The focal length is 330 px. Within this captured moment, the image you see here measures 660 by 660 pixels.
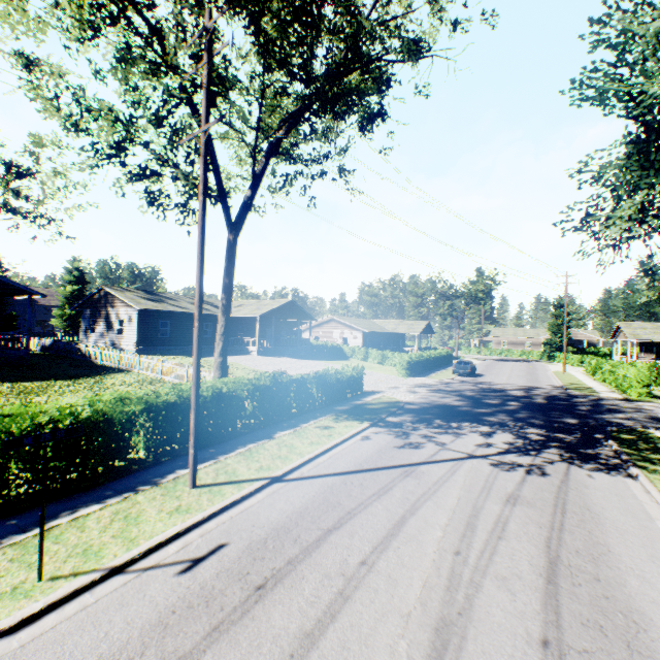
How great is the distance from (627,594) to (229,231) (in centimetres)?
1595

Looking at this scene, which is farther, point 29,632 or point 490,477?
point 490,477

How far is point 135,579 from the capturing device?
5324mm

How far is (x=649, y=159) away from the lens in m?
7.24

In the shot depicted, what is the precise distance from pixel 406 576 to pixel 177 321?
3192 centimetres

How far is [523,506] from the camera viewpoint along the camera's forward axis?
26.2 ft

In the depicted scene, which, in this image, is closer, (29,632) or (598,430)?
(29,632)

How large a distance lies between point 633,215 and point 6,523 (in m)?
14.7

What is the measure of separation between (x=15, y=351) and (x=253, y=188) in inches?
697

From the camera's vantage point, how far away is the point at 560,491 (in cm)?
887

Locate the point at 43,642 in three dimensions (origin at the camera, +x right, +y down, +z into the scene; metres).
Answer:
(-3.65, 3.99, 4.21)

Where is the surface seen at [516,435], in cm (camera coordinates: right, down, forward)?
(780, 443, 1383)

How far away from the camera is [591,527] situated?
23.6ft

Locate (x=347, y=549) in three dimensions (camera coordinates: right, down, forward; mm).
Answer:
(320, 4119, 6203)

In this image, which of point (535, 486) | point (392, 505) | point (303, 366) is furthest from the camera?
point (303, 366)

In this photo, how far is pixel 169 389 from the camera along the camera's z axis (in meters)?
11.0

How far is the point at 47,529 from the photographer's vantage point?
6352 millimetres

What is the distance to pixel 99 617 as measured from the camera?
15.1 feet

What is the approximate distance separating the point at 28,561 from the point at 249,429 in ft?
26.9

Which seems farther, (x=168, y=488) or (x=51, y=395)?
(x=51, y=395)

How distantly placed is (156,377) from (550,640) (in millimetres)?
21111

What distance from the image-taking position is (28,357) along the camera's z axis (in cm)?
2025

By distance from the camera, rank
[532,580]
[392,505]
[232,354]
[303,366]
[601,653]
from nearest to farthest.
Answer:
[601,653], [532,580], [392,505], [303,366], [232,354]
